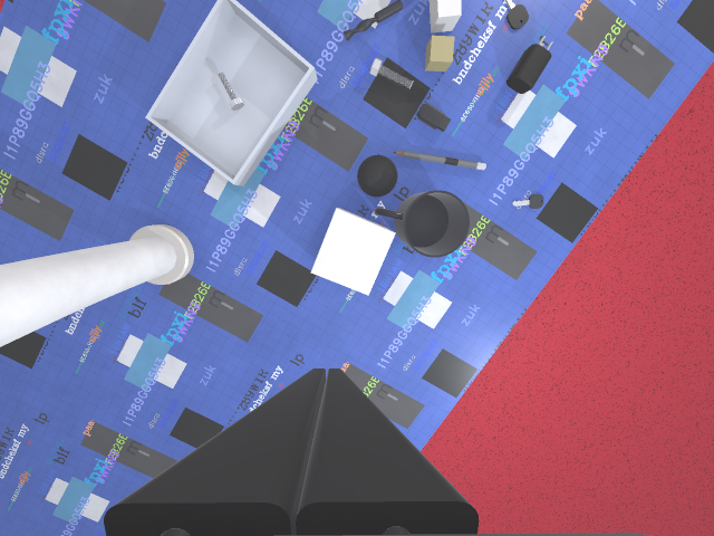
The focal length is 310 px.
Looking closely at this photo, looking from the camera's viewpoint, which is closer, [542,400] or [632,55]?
[632,55]

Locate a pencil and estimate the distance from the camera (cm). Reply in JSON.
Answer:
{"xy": [442, 160], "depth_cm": 45.3}

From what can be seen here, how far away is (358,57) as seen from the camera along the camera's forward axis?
43.2cm

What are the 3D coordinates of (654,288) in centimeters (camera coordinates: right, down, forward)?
(118.4, 8.2, 123.5)

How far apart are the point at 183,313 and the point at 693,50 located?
849mm

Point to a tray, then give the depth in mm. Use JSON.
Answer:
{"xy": [250, 79], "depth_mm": 431}

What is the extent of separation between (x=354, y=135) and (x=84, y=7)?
1.284 feet

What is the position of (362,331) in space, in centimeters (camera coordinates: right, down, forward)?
(0.8, 10.4, 51.2)

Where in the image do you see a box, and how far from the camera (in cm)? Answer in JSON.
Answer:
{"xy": [353, 251], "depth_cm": 39.9}

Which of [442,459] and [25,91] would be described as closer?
[25,91]

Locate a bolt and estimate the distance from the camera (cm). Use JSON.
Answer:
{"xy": [388, 73], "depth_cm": 42.3}

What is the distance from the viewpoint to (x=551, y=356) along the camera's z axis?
4.208 ft

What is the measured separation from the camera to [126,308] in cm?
49.5

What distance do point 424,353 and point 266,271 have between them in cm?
29.4

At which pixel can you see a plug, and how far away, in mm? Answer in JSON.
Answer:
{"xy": [433, 117], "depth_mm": 434}

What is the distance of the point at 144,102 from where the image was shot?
43.6cm

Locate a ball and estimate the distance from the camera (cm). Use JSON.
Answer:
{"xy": [377, 175], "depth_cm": 40.9}

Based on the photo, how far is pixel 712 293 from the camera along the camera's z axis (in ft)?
4.084

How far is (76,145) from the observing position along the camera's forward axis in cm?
44.5

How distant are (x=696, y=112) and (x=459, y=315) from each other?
4.457 feet

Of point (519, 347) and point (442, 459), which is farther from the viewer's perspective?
point (442, 459)

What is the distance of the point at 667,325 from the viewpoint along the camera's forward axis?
1.268 m

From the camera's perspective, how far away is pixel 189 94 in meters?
0.433
